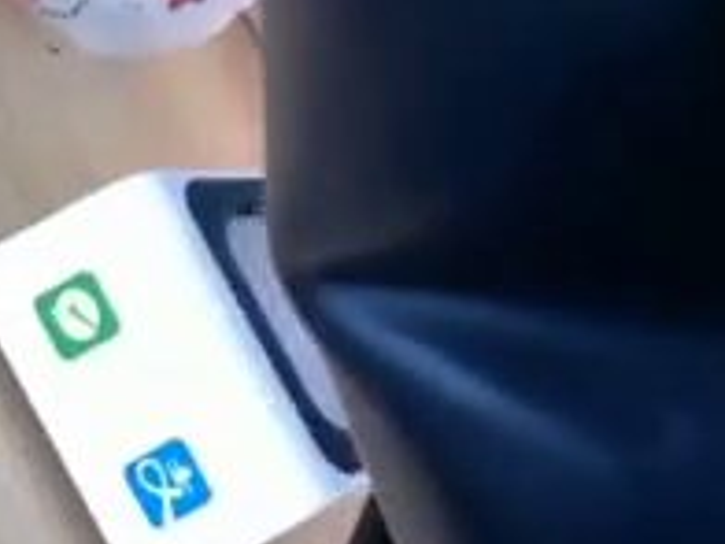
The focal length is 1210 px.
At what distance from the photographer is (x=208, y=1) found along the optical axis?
1.650 feet

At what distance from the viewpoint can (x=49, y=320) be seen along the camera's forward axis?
30.6 cm

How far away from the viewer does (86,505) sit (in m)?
0.310

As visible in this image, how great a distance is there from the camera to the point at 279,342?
0.315 metres

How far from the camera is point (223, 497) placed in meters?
0.296

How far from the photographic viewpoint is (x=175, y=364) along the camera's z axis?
30.0cm

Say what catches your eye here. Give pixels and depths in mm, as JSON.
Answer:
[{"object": "scanner", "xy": [179, 416], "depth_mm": 299}]
